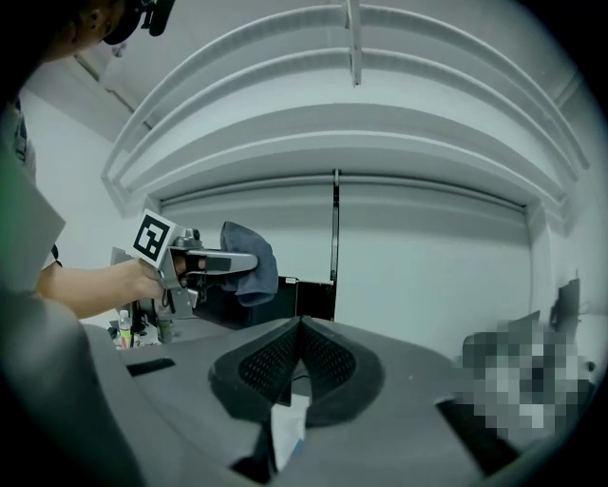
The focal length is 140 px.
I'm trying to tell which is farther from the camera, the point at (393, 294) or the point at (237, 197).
point at (237, 197)
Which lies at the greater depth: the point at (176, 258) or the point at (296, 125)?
point at (296, 125)
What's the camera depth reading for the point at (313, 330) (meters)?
0.091
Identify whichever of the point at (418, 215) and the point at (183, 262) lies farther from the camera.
point at (418, 215)
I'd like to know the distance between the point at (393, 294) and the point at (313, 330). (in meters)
0.698
